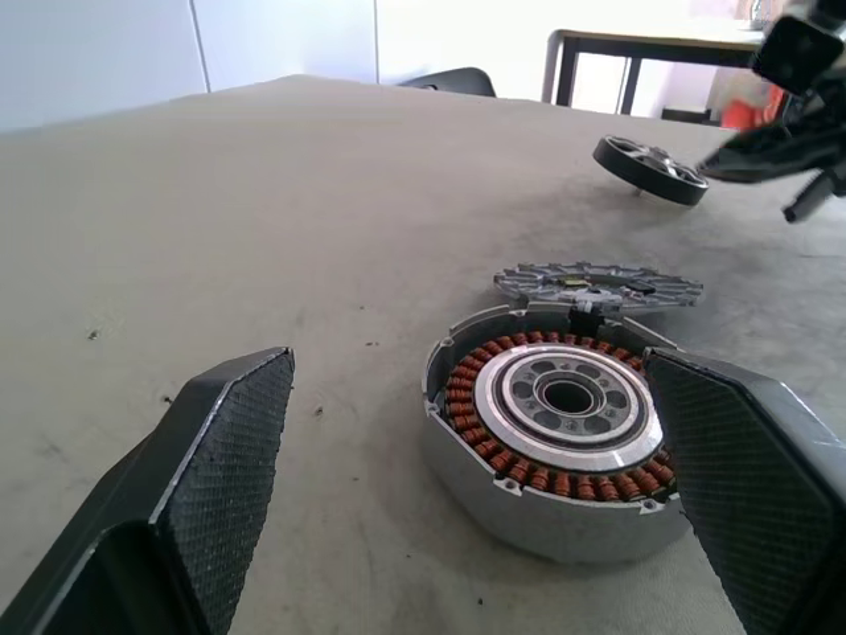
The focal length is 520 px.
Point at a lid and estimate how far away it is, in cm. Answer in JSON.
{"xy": [610, 281], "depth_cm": 23.0}
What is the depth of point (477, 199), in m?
0.350
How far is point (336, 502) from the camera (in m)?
0.144
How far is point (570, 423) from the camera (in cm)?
14.1
